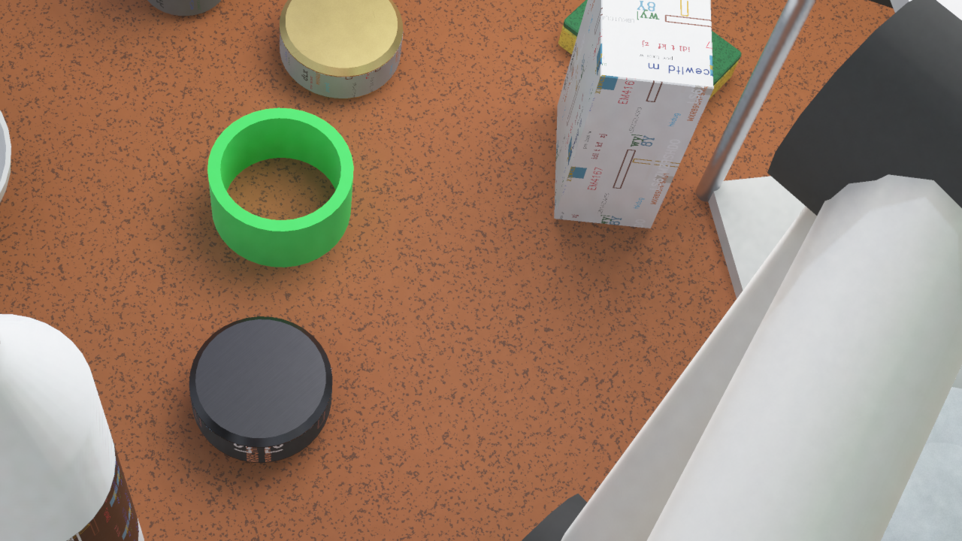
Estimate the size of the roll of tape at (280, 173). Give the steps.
Physical size ≈ 10.3 cm
Edges: (280, 108), (280, 267)
Size in the image = 267 - 108 = 159 px
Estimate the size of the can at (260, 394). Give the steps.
Physical size ≈ 8.8 cm
Edges: (260, 316), (260, 462)
Size in the image = 462 - 316 = 146 px
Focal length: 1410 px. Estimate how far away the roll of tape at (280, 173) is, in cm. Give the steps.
Distance = focal length * physical size / size in the image = 1410 * 10.3 / 159 = 91.3 cm
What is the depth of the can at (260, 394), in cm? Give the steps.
Distance = focal length * physical size / size in the image = 1410 * 8.8 / 146 = 85.0 cm
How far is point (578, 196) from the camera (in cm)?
93.0
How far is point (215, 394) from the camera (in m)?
0.834
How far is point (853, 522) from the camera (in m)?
0.352
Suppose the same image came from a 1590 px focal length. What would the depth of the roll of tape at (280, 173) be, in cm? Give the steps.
Distance = focal length * physical size / size in the image = 1590 * 10.3 / 159 = 103.0 cm
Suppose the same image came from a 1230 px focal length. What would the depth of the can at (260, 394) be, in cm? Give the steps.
Distance = focal length * physical size / size in the image = 1230 * 8.8 / 146 = 74.1 cm
